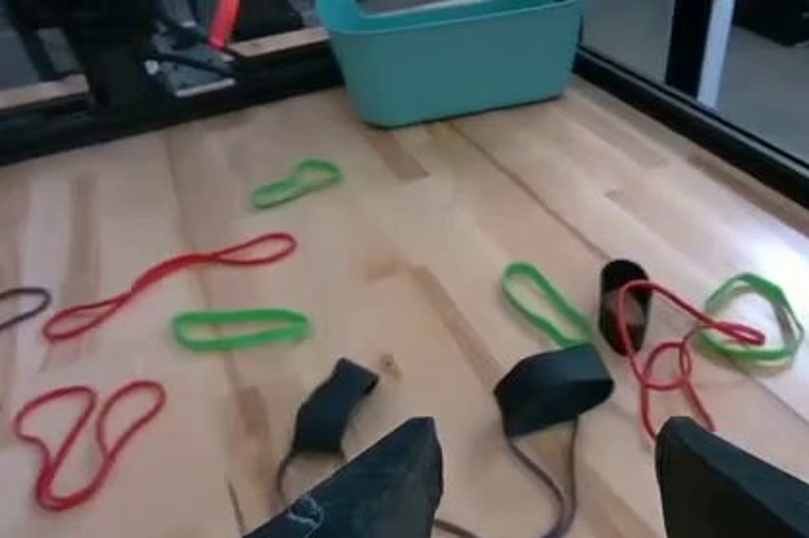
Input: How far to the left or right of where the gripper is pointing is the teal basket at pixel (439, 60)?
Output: 5 cm left.
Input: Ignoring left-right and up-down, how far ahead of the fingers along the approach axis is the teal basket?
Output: 41 cm.
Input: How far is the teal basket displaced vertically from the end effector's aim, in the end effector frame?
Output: 9 cm up.
